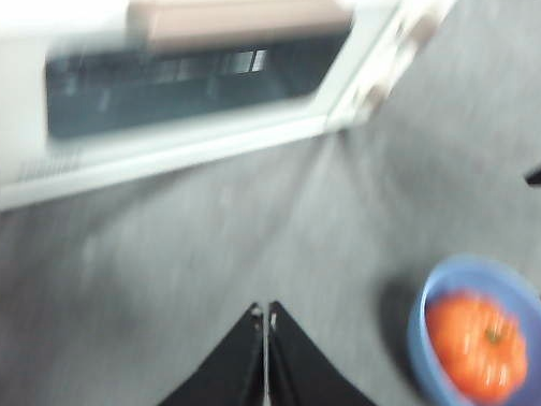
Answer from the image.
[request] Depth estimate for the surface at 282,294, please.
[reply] Its depth is about 16.1 inches.
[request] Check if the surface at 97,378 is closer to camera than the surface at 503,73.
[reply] Yes.
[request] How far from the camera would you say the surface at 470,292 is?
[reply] About 17.3 inches from the camera.
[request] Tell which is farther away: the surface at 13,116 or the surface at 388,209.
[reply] The surface at 388,209 lies farther out.
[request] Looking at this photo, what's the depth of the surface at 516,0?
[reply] Estimated at 34.7 inches.
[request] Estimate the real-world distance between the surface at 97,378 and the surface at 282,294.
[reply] Around 6.1 inches.
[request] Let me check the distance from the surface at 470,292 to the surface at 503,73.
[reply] Estimated: 17.0 inches.
